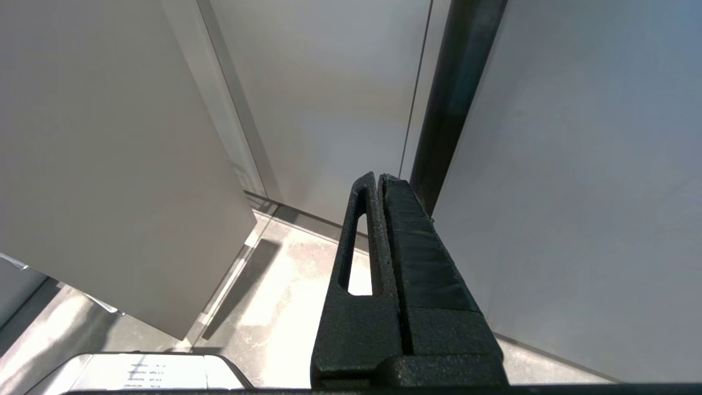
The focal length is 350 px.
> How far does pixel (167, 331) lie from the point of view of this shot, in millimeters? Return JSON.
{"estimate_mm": 657}
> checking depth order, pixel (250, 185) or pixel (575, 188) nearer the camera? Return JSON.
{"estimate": "pixel (575, 188)"}
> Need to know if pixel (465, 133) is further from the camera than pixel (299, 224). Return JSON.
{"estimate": false}
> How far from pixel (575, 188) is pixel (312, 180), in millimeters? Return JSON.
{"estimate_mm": 452}
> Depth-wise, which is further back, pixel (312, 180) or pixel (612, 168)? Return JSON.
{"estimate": "pixel (312, 180)"}
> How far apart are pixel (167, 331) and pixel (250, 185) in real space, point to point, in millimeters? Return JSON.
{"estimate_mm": 345}
